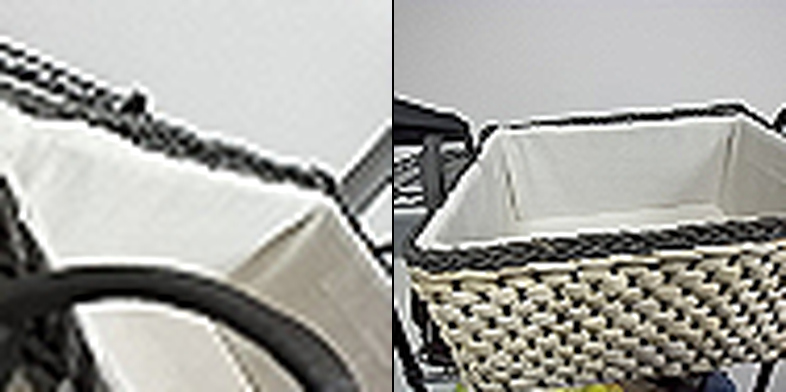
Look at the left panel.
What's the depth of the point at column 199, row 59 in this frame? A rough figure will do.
about 93 centimetres
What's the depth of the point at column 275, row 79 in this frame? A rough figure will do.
about 112 centimetres
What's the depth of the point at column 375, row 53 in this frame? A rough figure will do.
about 132 centimetres
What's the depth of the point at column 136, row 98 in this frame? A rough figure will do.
about 84 centimetres
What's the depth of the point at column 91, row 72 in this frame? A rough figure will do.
about 81 centimetres
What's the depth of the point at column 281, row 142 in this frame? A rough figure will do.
about 134 centimetres
